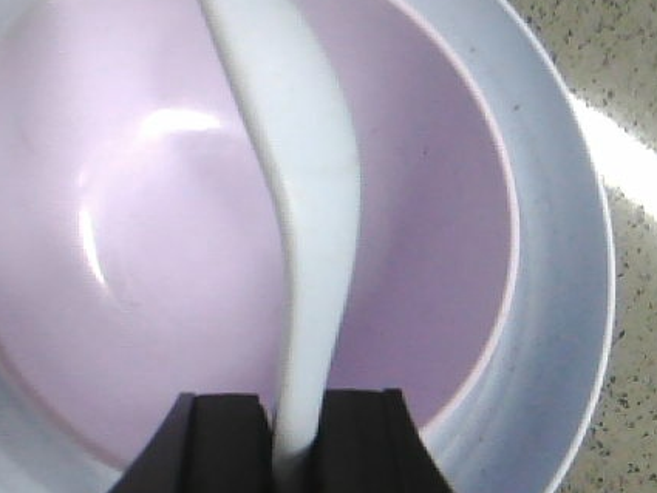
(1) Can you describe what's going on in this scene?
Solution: A gripper with black fingers is holding a pale, curved utensil, which looks like a spoon, over a light purple bowl. The bowl sits in or on a larger pale blue dish, and a speckled surface shows at the right, with a bright reflection on it.
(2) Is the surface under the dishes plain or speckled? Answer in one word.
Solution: Speckled
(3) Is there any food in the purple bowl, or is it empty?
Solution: The purple bowl has no food in it.
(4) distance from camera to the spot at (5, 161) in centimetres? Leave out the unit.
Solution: 18.8
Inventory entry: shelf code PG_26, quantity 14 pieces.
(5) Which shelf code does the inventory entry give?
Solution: Shelf code PG_26
